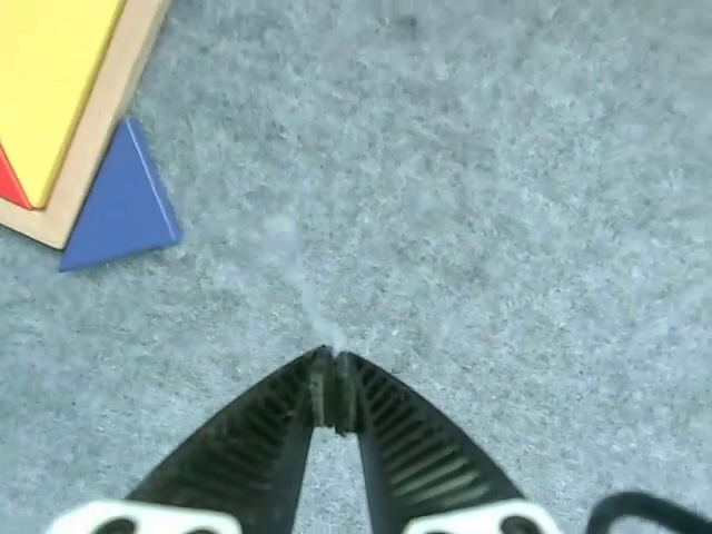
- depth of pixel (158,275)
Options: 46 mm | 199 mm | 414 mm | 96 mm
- 199 mm
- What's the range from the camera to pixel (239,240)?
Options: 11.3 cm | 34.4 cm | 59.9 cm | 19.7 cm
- 19.7 cm
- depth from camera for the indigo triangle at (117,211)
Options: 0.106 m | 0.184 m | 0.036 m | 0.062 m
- 0.184 m
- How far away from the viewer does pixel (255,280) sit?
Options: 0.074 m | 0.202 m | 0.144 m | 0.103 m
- 0.202 m
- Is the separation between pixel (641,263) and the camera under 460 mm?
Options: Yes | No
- Yes
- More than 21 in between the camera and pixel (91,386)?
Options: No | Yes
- No
